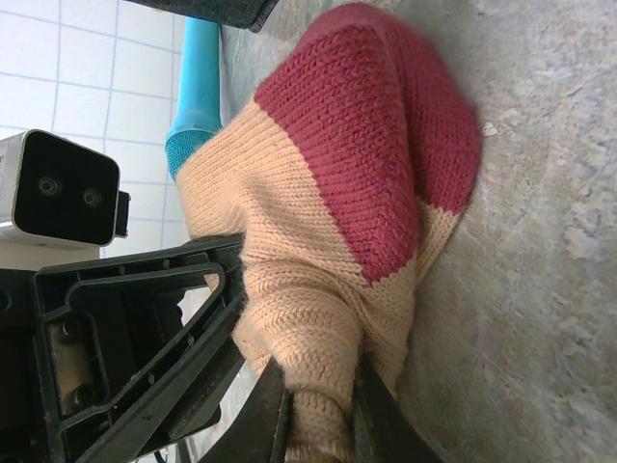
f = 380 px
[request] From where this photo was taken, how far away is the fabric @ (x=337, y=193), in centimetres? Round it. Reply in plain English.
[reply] 8 cm from the camera.
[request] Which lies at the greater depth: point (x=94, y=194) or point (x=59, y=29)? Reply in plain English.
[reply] Point (x=59, y=29), by depth.
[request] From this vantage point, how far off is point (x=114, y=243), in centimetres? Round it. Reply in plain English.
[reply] 64 cm or so.
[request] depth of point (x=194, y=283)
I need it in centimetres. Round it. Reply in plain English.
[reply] About 13 cm.
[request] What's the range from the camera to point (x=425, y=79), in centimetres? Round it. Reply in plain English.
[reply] That's 8 cm.
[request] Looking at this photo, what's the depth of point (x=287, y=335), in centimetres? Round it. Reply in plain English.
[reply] It's 8 cm away.
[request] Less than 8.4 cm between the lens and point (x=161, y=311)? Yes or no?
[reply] No
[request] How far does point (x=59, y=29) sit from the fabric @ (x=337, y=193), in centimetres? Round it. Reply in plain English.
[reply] Best guess: 75 cm.
